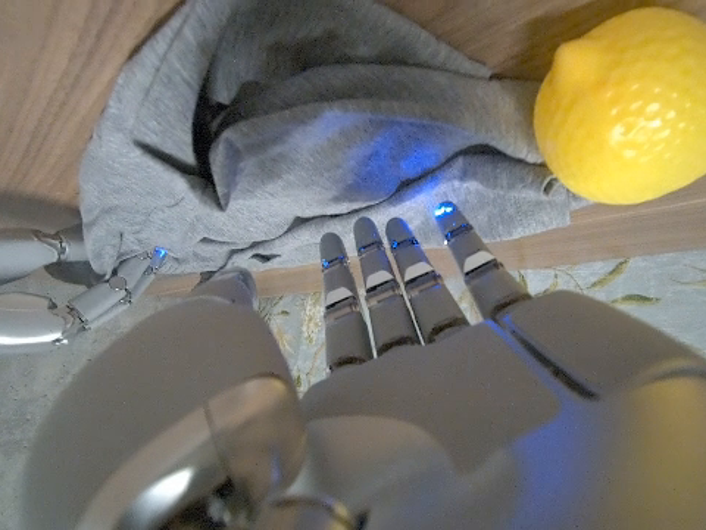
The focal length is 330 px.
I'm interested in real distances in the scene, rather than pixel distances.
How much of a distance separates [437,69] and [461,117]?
0.020m

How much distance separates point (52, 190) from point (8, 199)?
0.197 ft

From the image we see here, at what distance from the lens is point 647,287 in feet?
1.263

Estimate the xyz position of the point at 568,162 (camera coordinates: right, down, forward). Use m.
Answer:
(0.083, -0.036, 0.124)

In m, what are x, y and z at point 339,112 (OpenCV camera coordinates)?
(-0.006, -0.059, 0.141)

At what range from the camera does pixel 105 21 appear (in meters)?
0.132

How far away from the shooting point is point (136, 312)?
2.796ft

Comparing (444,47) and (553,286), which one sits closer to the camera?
(444,47)

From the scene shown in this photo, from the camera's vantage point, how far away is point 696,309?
0.355 m

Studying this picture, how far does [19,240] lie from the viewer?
0.269 metres

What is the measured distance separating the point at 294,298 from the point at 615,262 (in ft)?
2.033

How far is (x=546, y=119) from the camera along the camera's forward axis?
124 mm

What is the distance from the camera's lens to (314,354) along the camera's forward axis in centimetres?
72.1

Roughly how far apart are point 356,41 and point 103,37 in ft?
0.335

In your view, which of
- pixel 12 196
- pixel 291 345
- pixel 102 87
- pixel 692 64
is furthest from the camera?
pixel 291 345

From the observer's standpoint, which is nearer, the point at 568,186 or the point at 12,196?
the point at 568,186

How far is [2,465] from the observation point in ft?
2.112

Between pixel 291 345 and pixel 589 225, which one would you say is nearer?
pixel 589 225

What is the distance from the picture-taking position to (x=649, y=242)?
342 millimetres

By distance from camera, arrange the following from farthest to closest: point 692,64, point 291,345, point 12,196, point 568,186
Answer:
1. point 291,345
2. point 12,196
3. point 568,186
4. point 692,64

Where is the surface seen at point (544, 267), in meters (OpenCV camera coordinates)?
(0.275, 0.003, 0.456)

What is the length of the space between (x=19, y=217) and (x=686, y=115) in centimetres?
50.2

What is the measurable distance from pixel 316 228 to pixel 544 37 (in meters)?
0.152
